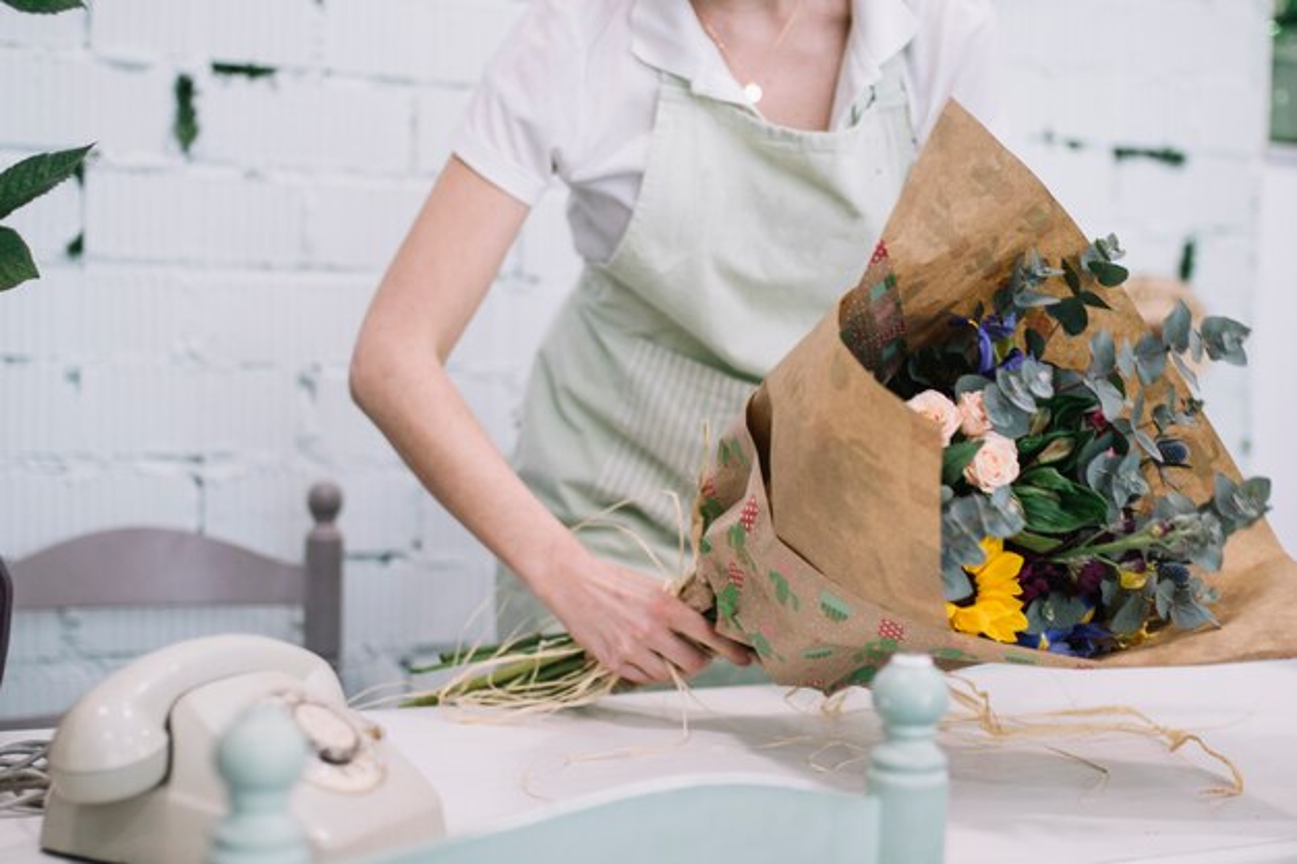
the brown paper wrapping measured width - 0.41m
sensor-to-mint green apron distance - 2.26m
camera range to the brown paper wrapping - 1.61m
